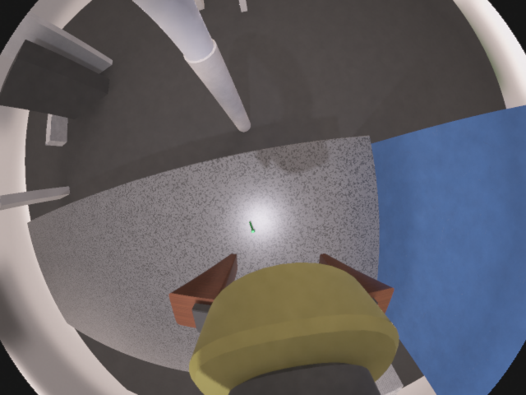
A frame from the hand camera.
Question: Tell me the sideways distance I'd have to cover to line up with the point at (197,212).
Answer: 6.5 inches left.

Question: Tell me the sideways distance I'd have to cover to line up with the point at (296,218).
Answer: 2.4 inches right.

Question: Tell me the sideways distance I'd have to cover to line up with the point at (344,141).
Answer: 6.8 inches right.

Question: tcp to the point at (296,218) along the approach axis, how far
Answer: Roughly 10.4 inches.

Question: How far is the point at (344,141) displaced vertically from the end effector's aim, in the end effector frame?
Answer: 5.8 inches up.

